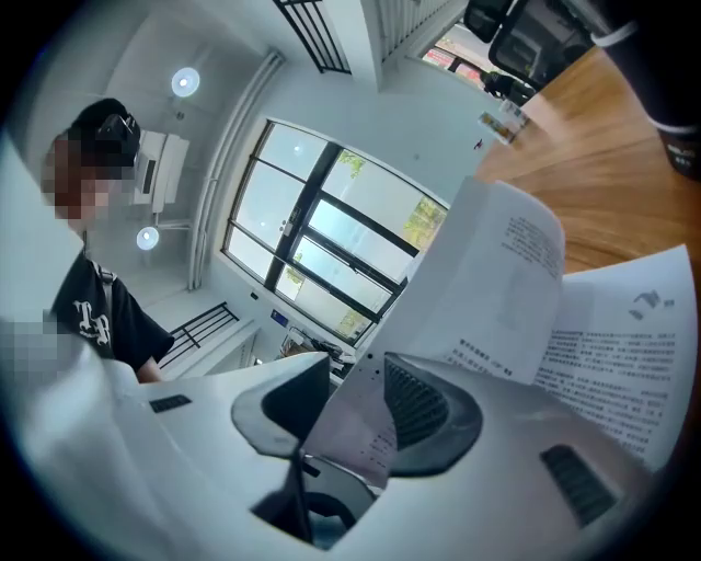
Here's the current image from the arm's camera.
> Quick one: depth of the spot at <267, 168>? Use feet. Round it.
About 10 feet.
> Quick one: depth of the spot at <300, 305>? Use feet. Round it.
About 13 feet.
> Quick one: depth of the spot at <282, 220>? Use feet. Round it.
About 11 feet.
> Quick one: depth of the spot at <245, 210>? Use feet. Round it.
About 12 feet.
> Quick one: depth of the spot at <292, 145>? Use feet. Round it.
About 9 feet.
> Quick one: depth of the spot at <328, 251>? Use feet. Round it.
About 11 feet.
